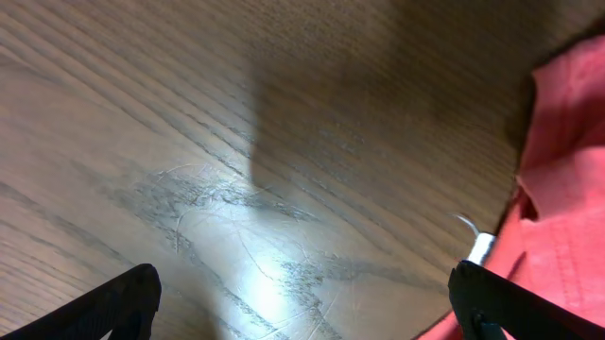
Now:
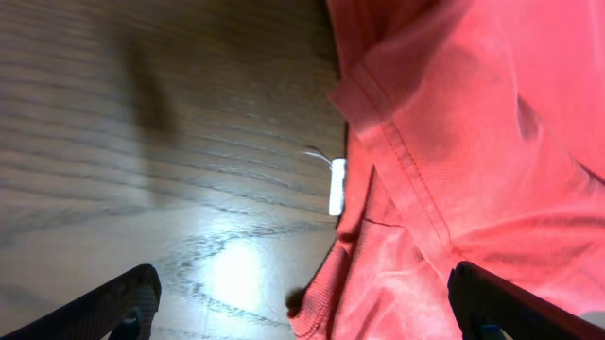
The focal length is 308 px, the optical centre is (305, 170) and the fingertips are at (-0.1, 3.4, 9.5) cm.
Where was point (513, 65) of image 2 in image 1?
out of view
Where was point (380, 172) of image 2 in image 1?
[531, 261]
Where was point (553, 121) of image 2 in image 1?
out of view
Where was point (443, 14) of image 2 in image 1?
out of view
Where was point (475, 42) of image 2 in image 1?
out of view
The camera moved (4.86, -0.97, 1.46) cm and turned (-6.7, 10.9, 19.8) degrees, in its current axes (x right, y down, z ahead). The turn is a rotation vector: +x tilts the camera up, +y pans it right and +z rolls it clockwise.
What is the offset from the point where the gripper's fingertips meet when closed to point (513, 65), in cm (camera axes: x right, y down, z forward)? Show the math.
Match in image 1: out of view, so can't triangulate
Estimated depth ≈ 16.1 cm
Right of the camera ≈ 11.1 cm
Down from the camera ≈ -5.6 cm
From the fingertips = (right, down, depth) - fingertips = (11.1, -5.6, 16.1) - (-0.1, 3.4, 9.5) = (11.2, -9.0, 6.6) cm
Would the fingertips close on that exact spot? no
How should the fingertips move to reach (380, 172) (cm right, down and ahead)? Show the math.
Match in image 1: (531, 261)
Lens distortion: small
With the camera's turn undone = (531, 261) rotated by (6.7, -10.9, -19.8) degrees = (459, 154)
Shift in x = 459 - 380 = 79 px
Pixels from centre = 459 - 305 = 154 px
Depth = (focal length × move right - pixels from centre × move ahead) / shift = (308 × 4.86 - 154 × 1.46) / 79 = (1496.88 - 224.84) / 79 = 1272.04 / 79 = 16.1 cm
Right of the camera = (x - centre x) × depth / focal length = (380 - 305) × 16.1 / 308 = 3.9 cm
Down from the camera = (y - centre y) × depth / focal length = (172 - 170) × 16.1 / 308 = 0.1 cm
From the fingertips = (right, down, depth) - fingertips = (3.9, 0.1, 16.1) - (-0.1, 3.4, 9.5) = (4.0, -3.3, 6.6) cm
Would the fingertips close on that exact spot? no
